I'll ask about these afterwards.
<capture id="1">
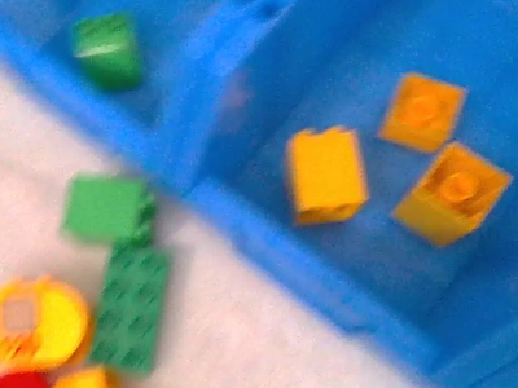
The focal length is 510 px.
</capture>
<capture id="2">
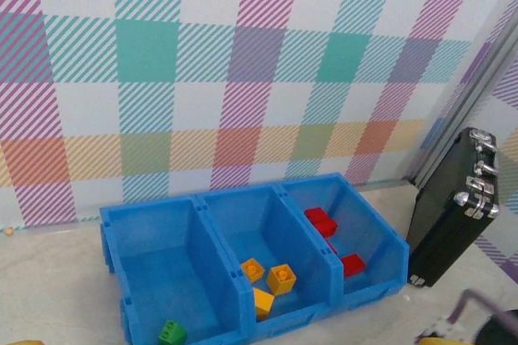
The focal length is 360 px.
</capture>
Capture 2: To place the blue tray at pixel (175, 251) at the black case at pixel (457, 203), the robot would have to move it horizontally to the right in the image.
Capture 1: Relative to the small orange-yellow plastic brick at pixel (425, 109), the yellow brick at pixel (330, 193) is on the left in the image.
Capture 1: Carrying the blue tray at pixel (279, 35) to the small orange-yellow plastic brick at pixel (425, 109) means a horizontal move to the right in the frame.
